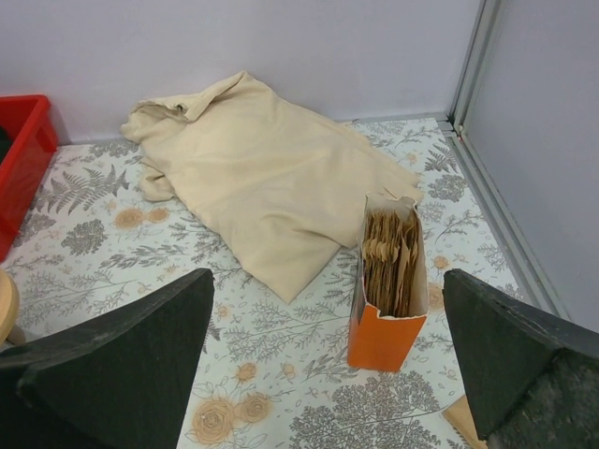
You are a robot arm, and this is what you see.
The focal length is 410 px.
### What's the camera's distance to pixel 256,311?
Approximately 0.482 m.

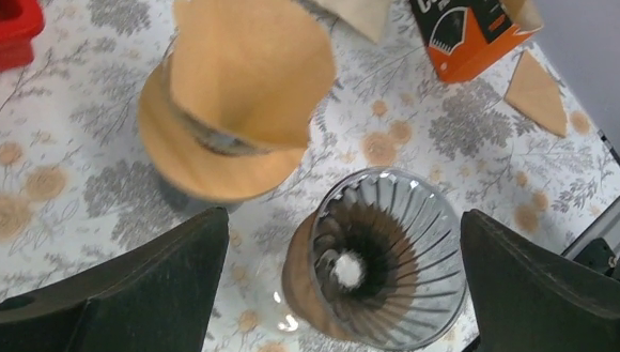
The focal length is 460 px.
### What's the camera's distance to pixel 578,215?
Approximately 0.609 m.

